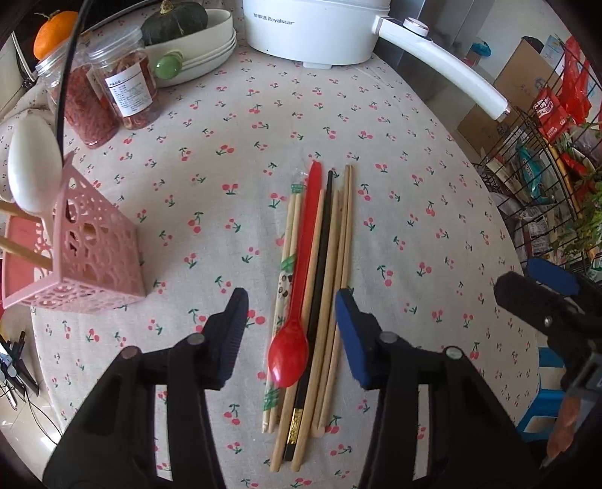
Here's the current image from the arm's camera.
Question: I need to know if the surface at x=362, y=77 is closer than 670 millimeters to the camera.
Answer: yes

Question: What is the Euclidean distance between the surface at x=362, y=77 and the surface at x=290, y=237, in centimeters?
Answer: 27.9 centimeters

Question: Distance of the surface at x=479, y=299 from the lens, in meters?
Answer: 0.171 meters

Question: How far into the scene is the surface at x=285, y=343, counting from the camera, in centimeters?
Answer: 13.9 centimeters

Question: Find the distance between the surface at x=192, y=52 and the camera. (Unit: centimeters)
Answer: 18.8 centimeters

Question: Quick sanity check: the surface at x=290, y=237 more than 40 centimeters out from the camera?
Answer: no

